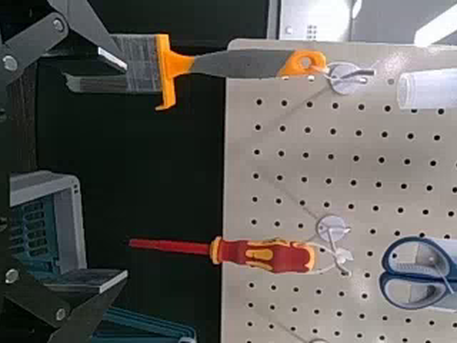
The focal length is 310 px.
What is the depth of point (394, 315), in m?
0.41
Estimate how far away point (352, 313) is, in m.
0.41
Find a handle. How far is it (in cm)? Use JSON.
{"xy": [277, 255], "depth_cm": 29.8}
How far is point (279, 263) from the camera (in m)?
0.30
